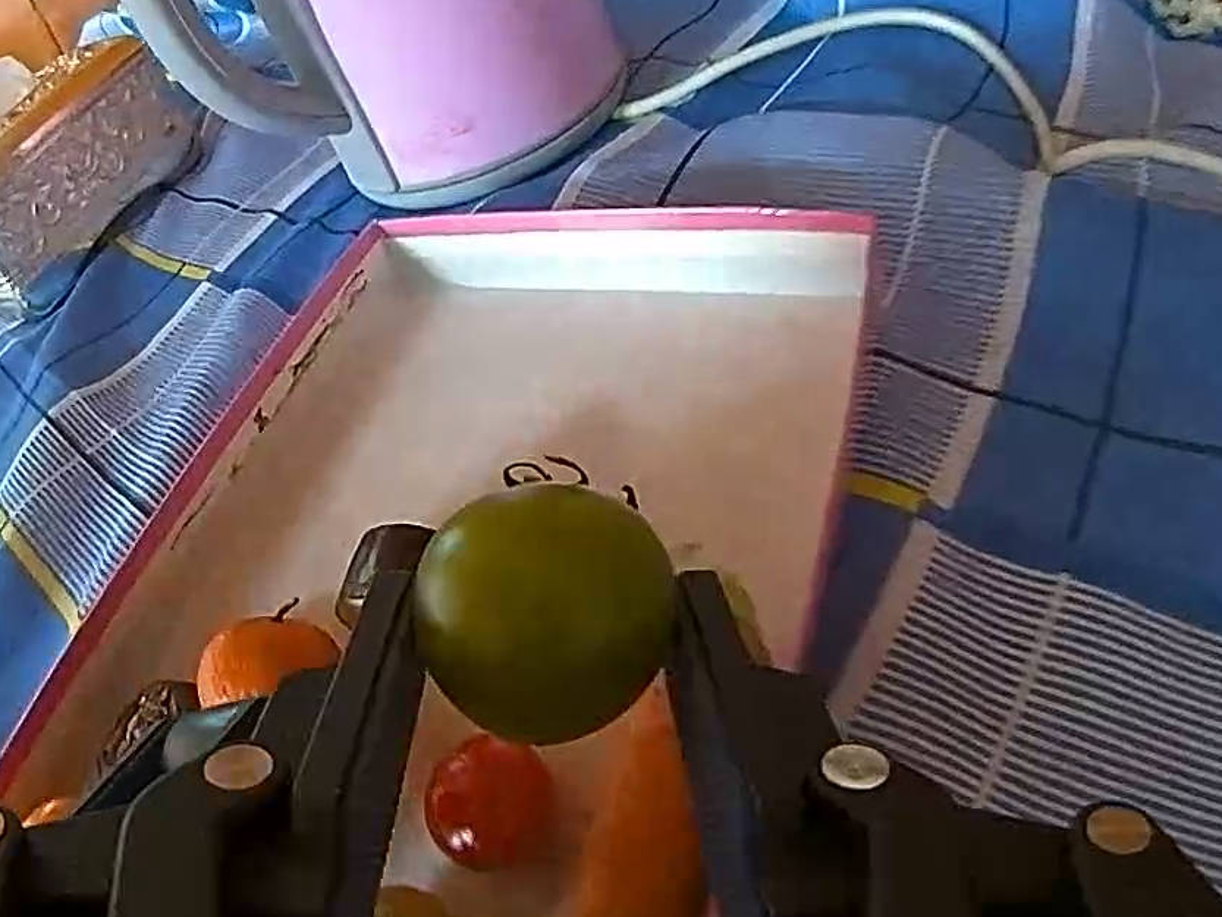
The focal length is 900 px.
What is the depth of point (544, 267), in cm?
31.5
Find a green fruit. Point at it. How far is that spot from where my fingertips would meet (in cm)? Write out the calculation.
Where the fingertips would meet: pixel (547, 599), depth ≈ 12.9 cm
Green fruit: pixel (540, 615), depth ≈ 10.3 cm
Forward = object depth - fingertip depth = 10.3 - 12.9 = -2.6 cm
Right of the fingertips ≈ -0.1 cm
Down from the fingertips ≈ -0.5 cm
Distance = √(forward² + right² + down²) = √((-2.6)² + (-0.1)² + (-0.5)²) = 2.6 cm
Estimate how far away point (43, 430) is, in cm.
35.3
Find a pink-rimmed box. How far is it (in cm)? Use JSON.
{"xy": [602, 245], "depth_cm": 29.9}
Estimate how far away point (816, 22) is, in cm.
39.1
